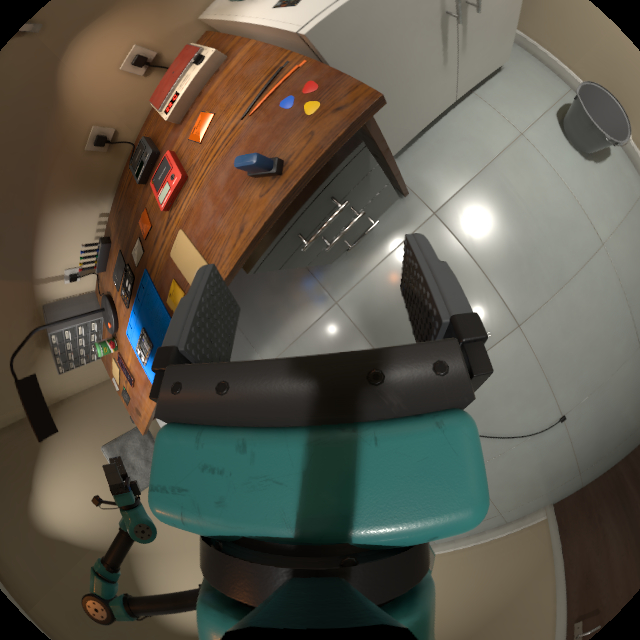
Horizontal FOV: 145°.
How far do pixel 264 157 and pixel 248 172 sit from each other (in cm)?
5.7

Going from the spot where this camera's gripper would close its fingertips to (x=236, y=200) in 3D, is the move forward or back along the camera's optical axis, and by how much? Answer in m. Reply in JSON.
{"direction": "forward", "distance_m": 0.272}

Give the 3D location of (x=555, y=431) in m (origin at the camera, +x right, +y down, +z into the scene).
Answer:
(1.232, 0.583, 0.812)

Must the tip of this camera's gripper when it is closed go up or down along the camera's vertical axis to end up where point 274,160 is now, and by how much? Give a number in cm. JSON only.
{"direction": "up", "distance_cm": 22.2}

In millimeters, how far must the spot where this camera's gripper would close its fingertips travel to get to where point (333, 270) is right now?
1046

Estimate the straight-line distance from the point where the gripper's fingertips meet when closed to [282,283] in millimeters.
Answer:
1186

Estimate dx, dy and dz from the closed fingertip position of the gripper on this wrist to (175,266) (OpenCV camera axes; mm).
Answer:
(-335, -102, 388)

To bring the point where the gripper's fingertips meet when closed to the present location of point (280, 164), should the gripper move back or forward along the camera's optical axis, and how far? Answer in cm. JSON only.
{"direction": "forward", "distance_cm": 20.9}

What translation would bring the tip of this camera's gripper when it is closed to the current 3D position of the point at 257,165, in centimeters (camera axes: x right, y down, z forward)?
(-8.6, -19.9, 18.0)

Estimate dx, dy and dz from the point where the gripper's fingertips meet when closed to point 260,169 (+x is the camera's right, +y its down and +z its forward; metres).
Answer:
(-0.085, -0.203, 0.198)

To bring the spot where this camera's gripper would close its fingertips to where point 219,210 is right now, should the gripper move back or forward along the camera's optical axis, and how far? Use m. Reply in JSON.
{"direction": "forward", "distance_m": 0.293}

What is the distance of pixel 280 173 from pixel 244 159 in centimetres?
6.4

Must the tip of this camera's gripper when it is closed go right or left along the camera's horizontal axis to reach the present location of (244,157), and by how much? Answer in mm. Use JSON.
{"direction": "left", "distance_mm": 106}

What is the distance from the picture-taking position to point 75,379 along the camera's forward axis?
117.4 centimetres

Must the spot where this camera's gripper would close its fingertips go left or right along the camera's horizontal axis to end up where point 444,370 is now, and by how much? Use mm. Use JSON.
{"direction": "right", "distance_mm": 37}

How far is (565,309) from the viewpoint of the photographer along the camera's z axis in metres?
0.720

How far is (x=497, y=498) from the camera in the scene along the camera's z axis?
101.6 centimetres

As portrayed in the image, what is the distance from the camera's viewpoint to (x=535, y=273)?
2.500 feet

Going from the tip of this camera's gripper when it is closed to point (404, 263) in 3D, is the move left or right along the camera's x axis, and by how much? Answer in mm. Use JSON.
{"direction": "right", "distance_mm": 46}

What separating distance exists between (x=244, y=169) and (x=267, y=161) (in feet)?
0.126
